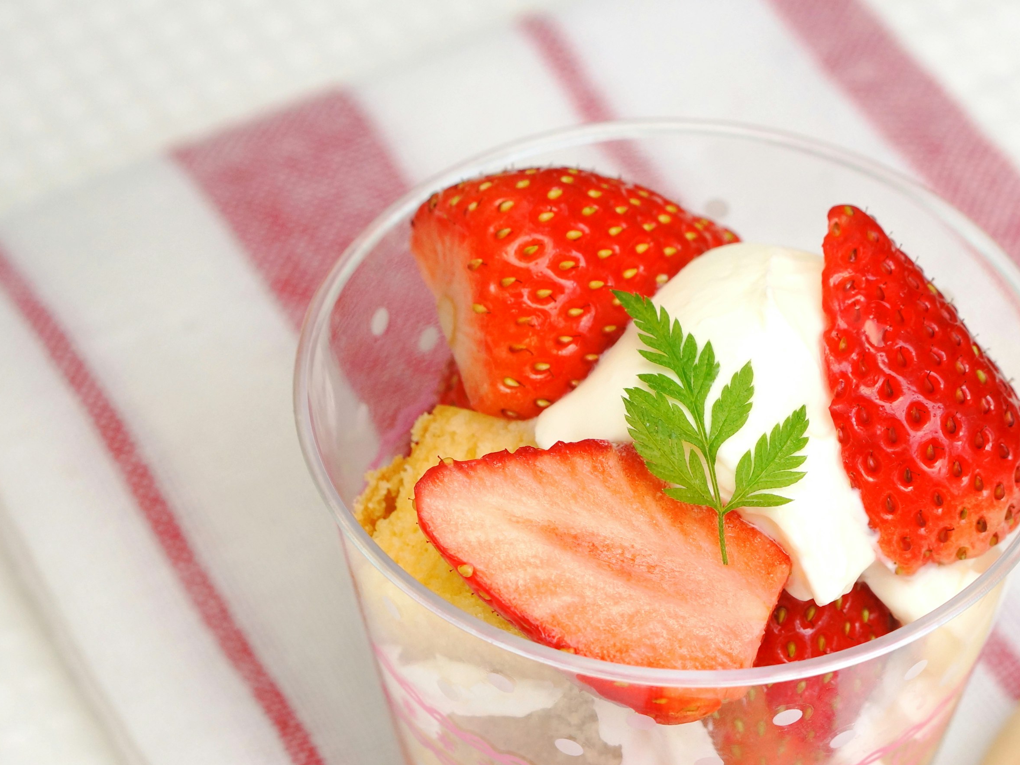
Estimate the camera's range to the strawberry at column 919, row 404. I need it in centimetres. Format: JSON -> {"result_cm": 22.0}
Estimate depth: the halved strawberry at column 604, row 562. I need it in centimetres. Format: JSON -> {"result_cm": 21.8}
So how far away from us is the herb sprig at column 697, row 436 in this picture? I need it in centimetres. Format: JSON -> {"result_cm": 21.6}
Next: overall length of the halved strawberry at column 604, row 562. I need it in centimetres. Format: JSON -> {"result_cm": 3.5}
